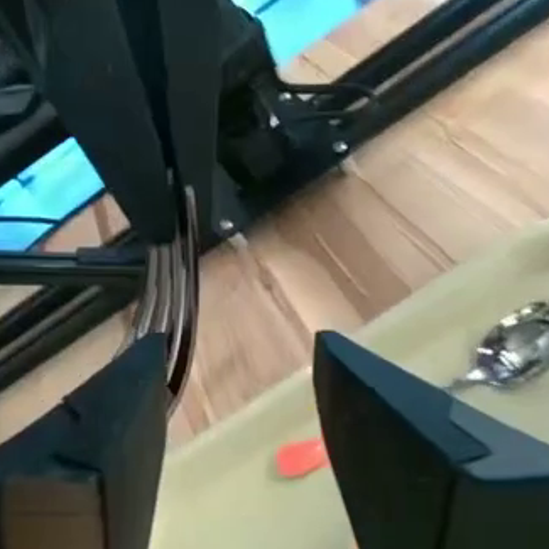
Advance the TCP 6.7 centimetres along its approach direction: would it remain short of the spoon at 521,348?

Yes

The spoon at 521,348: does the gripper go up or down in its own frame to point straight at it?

Down

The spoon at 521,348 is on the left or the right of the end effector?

Right

